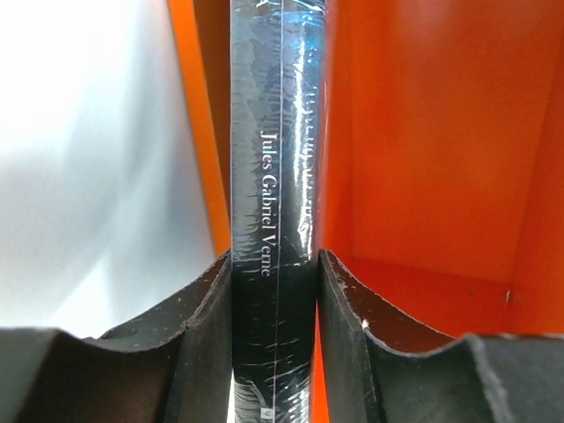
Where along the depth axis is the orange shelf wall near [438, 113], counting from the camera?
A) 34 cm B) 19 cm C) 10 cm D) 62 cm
A
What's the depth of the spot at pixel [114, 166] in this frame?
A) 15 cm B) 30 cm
A
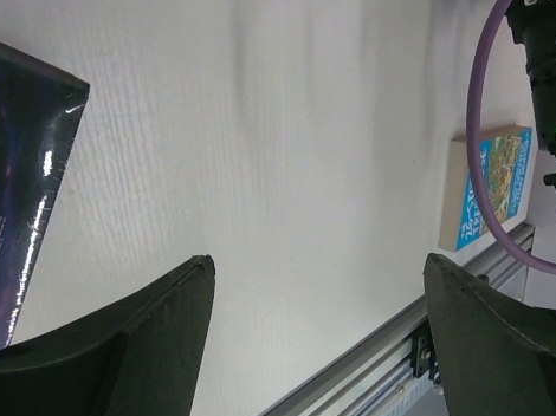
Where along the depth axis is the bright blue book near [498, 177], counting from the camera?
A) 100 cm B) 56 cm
B
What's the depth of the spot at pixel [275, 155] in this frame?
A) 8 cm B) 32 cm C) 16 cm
B
